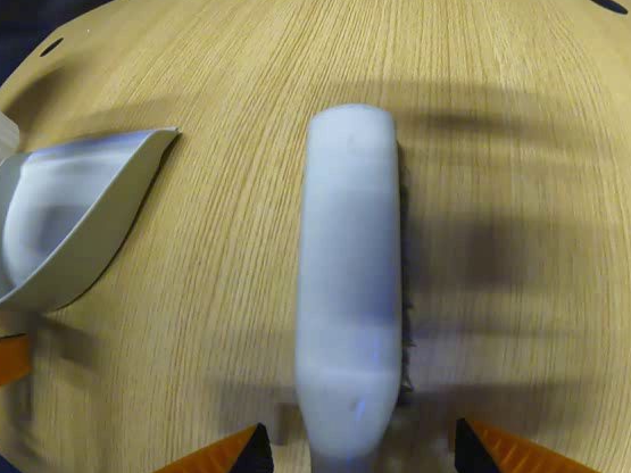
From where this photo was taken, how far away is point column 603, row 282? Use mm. 119 millimetres.
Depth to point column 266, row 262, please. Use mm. 158 millimetres.
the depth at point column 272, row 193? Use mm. 168 millimetres.
